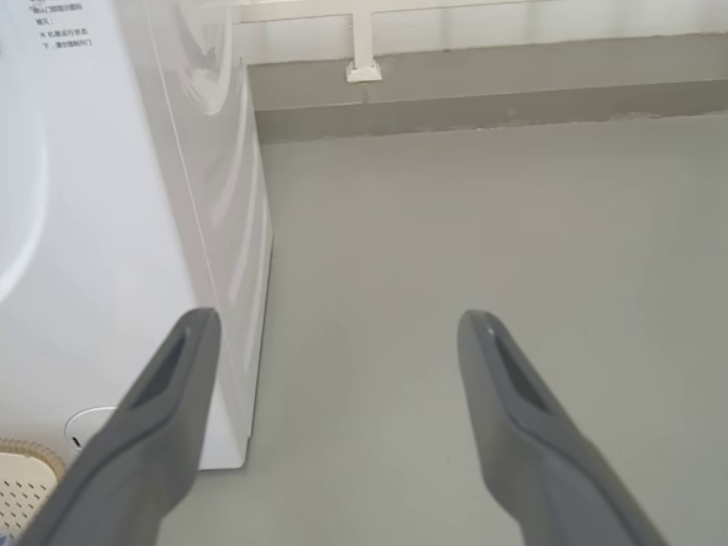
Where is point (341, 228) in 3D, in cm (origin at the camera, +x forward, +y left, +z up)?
(98.2, 4.0, 7.1)

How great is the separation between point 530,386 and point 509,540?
1.774 ft

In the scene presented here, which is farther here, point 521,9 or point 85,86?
point 521,9

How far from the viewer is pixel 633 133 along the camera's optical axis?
1170mm

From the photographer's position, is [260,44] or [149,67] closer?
[149,67]

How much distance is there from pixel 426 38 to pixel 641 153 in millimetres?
529

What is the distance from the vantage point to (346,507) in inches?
23.88

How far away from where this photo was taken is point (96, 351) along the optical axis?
496 millimetres

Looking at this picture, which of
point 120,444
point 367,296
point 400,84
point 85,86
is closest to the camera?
point 120,444

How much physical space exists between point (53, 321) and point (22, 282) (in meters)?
0.042

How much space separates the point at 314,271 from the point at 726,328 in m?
0.535

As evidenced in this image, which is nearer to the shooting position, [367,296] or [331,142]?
[367,296]

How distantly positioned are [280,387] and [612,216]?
58.6cm

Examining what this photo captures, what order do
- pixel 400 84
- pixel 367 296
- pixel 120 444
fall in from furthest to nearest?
pixel 400 84 > pixel 367 296 > pixel 120 444

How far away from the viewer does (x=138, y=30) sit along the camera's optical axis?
366mm

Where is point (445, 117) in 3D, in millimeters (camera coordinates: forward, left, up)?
(1207, -153, 302)

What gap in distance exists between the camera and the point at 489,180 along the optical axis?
1068 mm

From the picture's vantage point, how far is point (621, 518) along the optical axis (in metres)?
0.076

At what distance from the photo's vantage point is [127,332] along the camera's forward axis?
19.10 inches

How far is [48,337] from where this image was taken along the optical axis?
48.4 cm

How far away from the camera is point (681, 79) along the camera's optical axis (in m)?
1.184

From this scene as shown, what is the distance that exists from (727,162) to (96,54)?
1.060 metres

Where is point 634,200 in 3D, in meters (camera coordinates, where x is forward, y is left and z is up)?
(1.002, -0.425, 0.115)
